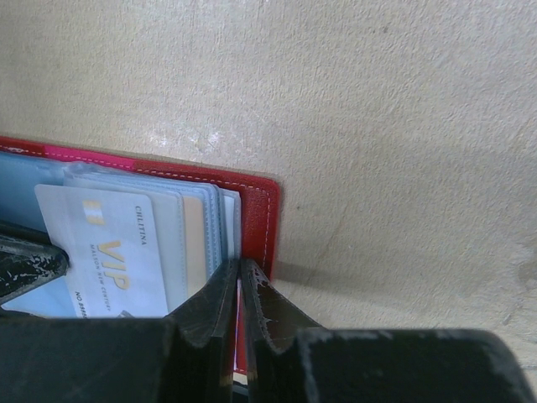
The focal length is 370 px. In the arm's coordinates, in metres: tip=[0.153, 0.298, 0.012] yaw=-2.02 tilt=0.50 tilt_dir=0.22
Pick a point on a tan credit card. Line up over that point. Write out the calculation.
Tan credit card: at (195, 259)
Where the gripper would land: (243, 262)
Gap right in the image ≈ -0.016 m
Gap up in the image ≈ 0.004 m
Image right, in the arm's axes = (cos(yaw), sin(yaw)) = (cos(-2.02), sin(-2.02)) = (-0.434, -0.901)
Image up, in the arm's axes = (-sin(yaw), cos(yaw)) = (0.901, -0.434)
Move = gap right · image right + gap up · image up = -0.016 · (-0.434, -0.901) + 0.004 · (0.901, -0.434) = (0.011, 0.013) m
New position = tip + move = (0.153, 0.298) + (0.011, 0.013) = (0.164, 0.311) m
Length of the move = √(0.011² + 0.013²) = 0.017 m
Already lined up (within 0.02 m)? 0.017 < 0.02, so yes
